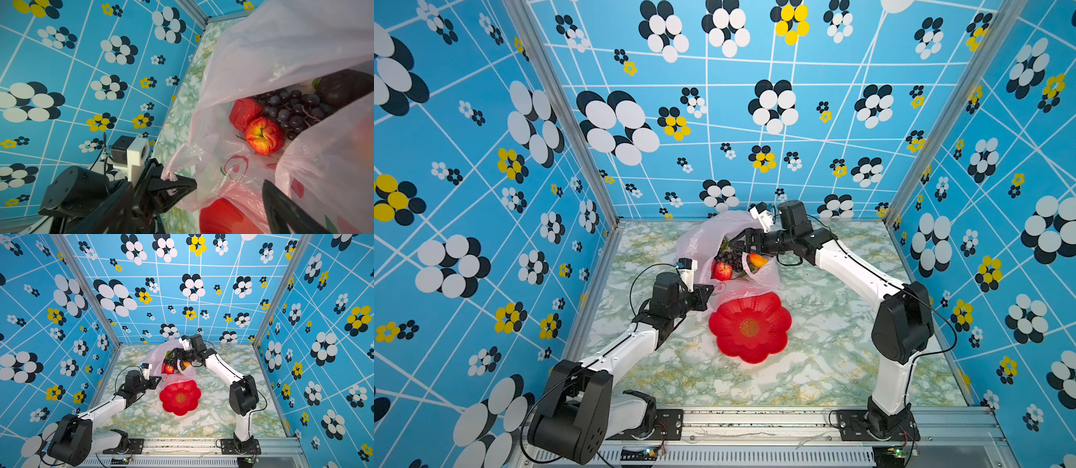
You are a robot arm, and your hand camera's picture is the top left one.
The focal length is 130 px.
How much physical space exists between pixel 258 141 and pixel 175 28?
1.838ft

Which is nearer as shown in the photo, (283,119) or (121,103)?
(283,119)

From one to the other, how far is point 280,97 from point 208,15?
1.687 feet

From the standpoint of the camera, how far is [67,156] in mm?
521

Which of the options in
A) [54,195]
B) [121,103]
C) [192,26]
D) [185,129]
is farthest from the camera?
[192,26]

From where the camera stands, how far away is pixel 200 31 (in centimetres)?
63.9

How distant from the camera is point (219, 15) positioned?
0.546m

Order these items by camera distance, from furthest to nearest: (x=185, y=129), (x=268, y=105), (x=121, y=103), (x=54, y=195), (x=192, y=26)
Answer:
(x=192, y=26), (x=121, y=103), (x=185, y=129), (x=268, y=105), (x=54, y=195)

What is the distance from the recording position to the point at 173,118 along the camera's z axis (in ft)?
1.884

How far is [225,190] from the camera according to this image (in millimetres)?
273

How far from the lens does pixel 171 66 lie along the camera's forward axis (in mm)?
625

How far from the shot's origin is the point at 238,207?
23.9 cm

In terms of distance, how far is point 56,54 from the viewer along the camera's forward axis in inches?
16.01

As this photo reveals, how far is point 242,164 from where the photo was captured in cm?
26.1

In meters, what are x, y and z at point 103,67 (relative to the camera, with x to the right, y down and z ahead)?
(-0.347, -0.162, 0.481)

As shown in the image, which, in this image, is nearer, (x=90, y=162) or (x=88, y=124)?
(x=88, y=124)

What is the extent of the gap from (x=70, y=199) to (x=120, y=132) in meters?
0.468

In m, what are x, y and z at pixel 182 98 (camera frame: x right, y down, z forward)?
(-0.061, -0.061, 0.558)

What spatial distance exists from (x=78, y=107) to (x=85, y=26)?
0.264 m

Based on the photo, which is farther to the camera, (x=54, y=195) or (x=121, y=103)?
(x=121, y=103)

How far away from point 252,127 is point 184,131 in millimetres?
291

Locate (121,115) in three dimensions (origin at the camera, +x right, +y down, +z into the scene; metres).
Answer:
(-0.335, 0.009, 0.579)

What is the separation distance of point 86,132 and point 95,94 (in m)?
0.156
